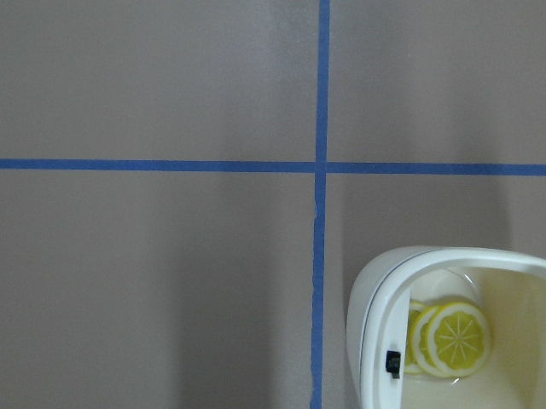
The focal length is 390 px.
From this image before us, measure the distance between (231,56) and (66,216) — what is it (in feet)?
0.719

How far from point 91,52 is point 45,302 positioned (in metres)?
0.244

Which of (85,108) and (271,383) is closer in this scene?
(271,383)

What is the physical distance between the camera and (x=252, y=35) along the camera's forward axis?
0.373 m

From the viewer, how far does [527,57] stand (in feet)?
1.155

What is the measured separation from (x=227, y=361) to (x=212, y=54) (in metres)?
0.285

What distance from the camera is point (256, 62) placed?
371 mm

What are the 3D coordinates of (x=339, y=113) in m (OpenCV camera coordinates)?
(0.060, -0.082, 0.362)

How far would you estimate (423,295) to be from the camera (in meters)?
0.336

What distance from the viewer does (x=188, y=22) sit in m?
0.378

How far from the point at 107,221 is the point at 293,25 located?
0.255 m

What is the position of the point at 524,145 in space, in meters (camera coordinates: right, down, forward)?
(0.221, -0.051, 0.348)

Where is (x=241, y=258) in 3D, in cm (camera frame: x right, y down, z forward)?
(-3.0, 5.1, 36.1)

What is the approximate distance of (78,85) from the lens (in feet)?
1.256

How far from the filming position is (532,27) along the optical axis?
0.353m

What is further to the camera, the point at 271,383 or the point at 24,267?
the point at 24,267

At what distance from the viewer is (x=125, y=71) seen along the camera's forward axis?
380mm

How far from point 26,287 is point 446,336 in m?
0.383

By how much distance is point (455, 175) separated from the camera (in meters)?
0.351

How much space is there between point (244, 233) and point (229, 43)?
18.0cm
